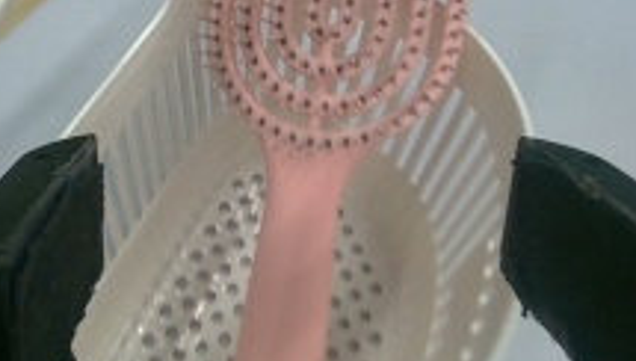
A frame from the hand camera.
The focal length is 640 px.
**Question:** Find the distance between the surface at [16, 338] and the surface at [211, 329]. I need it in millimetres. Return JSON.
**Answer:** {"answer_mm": 167}

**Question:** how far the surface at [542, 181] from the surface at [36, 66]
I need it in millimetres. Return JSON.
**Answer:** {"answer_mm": 259}

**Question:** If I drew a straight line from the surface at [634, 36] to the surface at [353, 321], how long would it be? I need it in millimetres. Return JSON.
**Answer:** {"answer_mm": 222}

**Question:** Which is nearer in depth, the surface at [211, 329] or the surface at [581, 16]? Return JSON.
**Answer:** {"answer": "surface at [211, 329]"}

